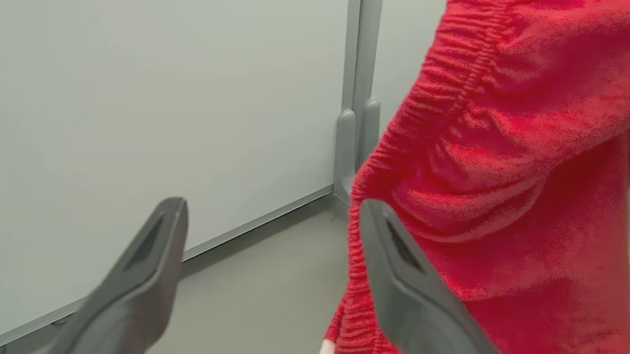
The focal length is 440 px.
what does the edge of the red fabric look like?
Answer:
it's gathered into lots of small ruffled folds, like an elastic band.
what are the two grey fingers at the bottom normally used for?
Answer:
they're used for gripping and picking things up.
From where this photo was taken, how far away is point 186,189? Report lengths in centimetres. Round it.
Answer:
66 centimetres
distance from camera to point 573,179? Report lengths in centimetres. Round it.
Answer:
16 centimetres
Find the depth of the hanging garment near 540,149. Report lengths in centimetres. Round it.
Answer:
14 centimetres
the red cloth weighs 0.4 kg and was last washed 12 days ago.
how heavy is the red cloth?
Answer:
it's 0.4 kg
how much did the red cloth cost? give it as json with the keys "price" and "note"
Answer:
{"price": null, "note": "can't tell the price from the photo"}
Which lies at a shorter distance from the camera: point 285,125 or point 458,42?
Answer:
point 458,42
